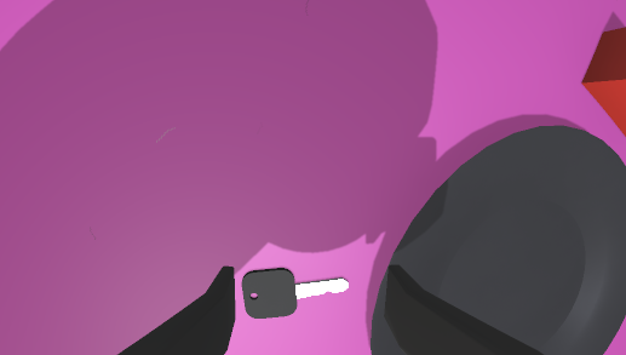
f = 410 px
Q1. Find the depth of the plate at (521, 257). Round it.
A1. The camera is separated from the plate at (521, 257) by 21 cm.

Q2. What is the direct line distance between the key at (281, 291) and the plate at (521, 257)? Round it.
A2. The distance from the key at (281, 291) to the plate at (521, 257) is 14 cm.

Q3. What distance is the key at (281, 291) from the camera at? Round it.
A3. The camera sees the key at (281, 291) at a depth of 20 cm.

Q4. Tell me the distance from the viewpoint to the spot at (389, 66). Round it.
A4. The spot at (389, 66) sits 19 cm from the camera.

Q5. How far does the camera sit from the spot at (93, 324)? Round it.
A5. Seen from the camera, the spot at (93, 324) lies at a depth of 20 cm.

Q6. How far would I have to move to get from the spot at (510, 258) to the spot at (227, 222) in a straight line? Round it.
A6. A string stretched from the spot at (510, 258) to the spot at (227, 222) would measure 16 cm.

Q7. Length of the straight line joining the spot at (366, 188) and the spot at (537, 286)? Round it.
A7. The estimated distance from the spot at (537, 286) to the spot at (366, 188) is 13 cm.

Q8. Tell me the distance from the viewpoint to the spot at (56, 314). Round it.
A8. The camera depth at the spot at (56, 314) is 19 cm.

